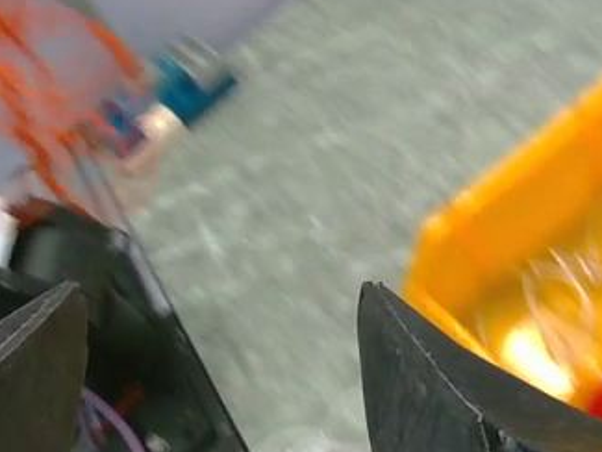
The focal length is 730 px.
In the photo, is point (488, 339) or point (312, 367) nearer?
point (488, 339)

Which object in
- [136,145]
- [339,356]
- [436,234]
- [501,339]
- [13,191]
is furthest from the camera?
[13,191]

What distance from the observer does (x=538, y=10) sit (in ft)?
1.87

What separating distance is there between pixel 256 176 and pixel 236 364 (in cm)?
16.4

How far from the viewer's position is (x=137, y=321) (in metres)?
0.50

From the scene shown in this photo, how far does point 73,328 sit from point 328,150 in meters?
0.45

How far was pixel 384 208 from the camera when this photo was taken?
52.0cm

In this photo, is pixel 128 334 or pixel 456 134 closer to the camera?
pixel 128 334

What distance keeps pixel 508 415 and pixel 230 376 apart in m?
0.42

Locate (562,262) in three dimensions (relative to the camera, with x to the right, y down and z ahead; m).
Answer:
(0.153, 0.021, 0.439)

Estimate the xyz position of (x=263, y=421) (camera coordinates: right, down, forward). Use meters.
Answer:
(-0.024, 0.123, 0.462)

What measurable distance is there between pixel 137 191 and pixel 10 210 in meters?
0.22

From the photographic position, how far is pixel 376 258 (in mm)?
498

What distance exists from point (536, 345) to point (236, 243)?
0.24 m

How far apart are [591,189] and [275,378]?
22.6 cm

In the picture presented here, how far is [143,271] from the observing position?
0.58 metres

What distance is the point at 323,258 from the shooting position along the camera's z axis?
516mm

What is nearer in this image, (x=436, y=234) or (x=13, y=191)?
(x=436, y=234)

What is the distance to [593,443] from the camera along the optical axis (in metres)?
0.07

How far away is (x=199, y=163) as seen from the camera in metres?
0.63

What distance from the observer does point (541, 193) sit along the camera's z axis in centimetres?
42.0

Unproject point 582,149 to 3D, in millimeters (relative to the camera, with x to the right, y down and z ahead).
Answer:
(155, -43, 414)

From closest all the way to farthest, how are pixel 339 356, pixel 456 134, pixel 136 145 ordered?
pixel 339 356 < pixel 456 134 < pixel 136 145
